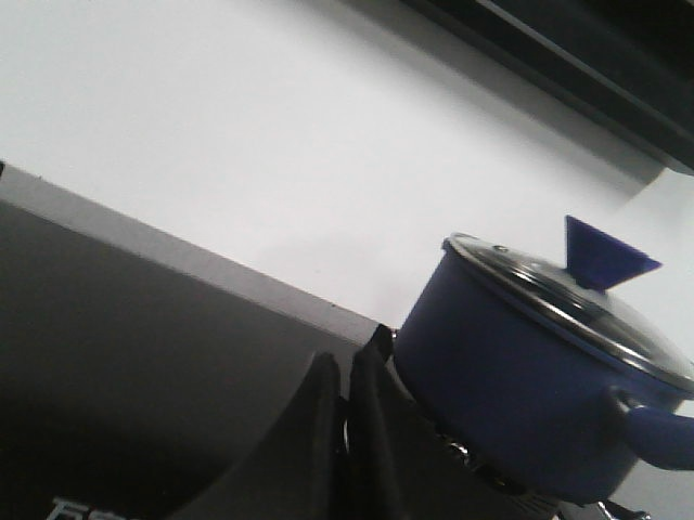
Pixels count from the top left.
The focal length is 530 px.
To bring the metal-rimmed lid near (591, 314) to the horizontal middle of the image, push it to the left.
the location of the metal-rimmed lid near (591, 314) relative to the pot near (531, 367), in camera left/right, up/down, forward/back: 0.03 metres to the right, 0.03 metres up and 0.01 metres forward
